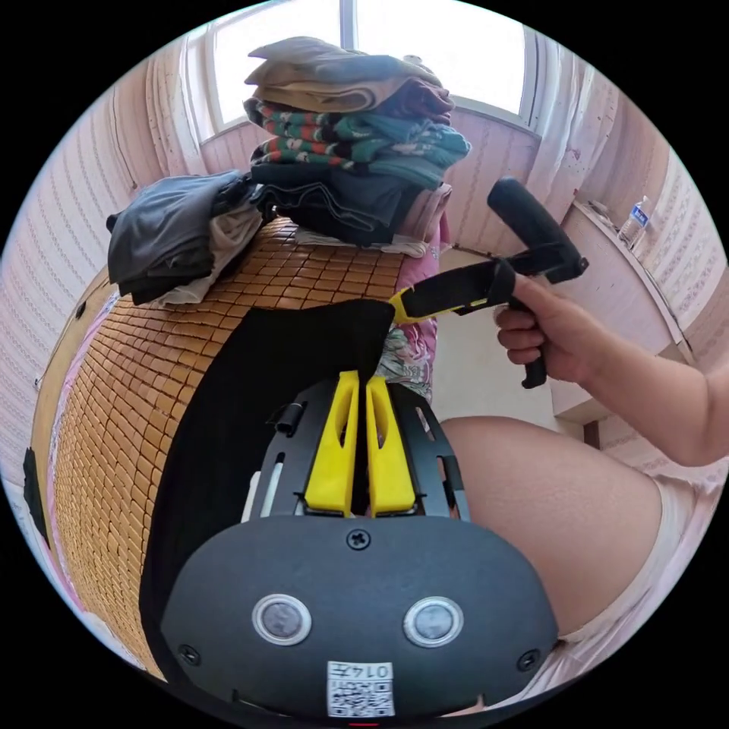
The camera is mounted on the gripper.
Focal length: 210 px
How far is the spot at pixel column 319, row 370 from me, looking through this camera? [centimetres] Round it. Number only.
28
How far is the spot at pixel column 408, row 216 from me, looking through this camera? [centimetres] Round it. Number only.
39
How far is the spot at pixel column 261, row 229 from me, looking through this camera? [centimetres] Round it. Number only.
49
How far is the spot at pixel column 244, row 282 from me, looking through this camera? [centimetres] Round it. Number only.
38
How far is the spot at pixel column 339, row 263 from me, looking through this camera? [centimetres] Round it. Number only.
39
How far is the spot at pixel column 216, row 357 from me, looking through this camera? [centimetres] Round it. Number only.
29
